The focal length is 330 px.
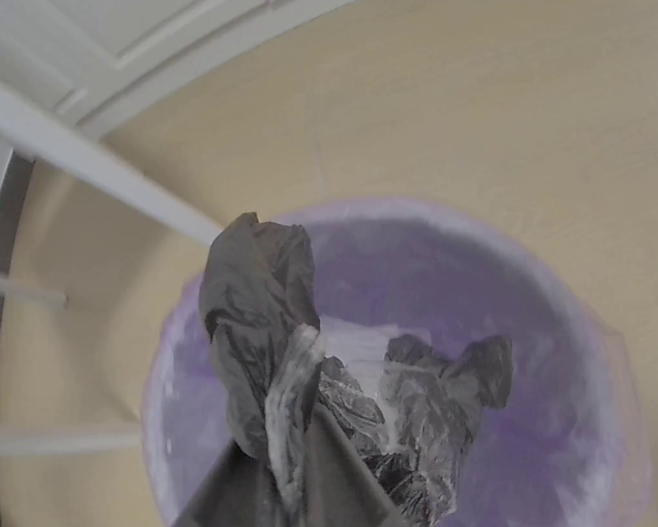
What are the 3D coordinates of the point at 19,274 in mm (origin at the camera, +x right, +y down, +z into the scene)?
(-873, 53, 710)

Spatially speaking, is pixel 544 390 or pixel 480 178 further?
pixel 480 178

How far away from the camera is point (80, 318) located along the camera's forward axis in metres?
0.560

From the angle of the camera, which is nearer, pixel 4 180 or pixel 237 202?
pixel 237 202

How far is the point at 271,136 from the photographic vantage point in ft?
1.718

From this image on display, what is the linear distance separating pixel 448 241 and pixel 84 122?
2.972 ft

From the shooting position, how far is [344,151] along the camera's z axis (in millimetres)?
468

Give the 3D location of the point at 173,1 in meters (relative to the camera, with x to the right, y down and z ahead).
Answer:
(-0.275, -0.480, 0.460)

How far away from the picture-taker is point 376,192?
0.434 metres

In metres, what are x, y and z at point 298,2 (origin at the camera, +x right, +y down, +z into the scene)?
(-0.047, -0.509, 0.540)

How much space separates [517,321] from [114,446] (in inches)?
20.22

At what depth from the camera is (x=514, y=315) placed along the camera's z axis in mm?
152

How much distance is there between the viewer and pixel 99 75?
54.9cm

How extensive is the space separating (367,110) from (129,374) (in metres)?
0.571

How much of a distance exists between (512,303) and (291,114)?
0.482 m

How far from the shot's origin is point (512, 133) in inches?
15.41

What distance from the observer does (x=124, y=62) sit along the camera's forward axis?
546 mm

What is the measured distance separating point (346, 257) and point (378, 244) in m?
0.021

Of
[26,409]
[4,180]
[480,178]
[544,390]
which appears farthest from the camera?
[4,180]

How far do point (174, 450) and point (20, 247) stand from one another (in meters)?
1.025

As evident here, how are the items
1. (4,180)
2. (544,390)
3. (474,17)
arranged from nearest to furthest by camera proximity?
1. (544,390)
2. (474,17)
3. (4,180)

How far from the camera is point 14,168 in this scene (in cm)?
79.1

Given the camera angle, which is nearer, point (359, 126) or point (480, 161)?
point (480, 161)
